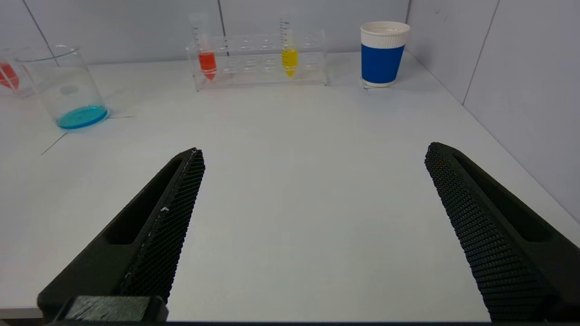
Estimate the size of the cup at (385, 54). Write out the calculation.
Real size ≈ 10.8 cm
Opposite edges: (385, 21), (385, 86)
Size in pixels = 86 - 21 = 65 px
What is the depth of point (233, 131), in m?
0.41
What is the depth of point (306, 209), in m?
0.29
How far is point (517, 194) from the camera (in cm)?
29.4
